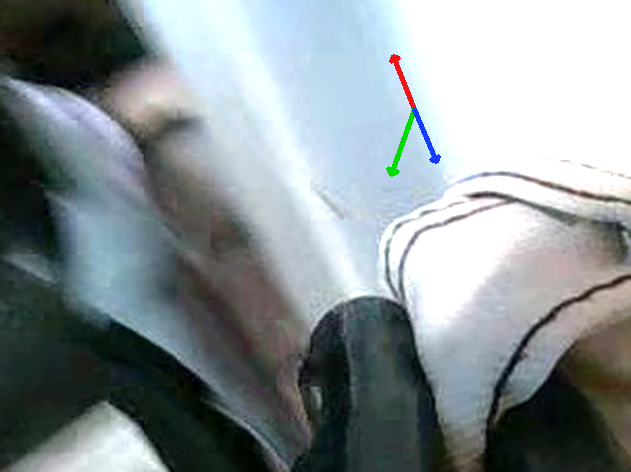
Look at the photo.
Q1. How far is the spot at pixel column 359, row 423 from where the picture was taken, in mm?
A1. 68

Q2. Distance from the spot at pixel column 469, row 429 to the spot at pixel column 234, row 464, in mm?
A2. 332

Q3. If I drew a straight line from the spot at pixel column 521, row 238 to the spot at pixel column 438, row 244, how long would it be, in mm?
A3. 9

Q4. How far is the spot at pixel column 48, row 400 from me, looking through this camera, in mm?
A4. 342

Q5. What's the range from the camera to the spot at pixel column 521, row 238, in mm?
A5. 82

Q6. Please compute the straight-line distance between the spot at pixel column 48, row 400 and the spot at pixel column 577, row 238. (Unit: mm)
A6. 299

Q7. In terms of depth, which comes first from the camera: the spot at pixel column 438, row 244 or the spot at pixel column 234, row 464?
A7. spot at pixel column 438, row 244

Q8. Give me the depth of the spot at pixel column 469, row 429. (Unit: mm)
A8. 69

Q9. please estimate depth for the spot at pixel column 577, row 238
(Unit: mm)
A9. 82

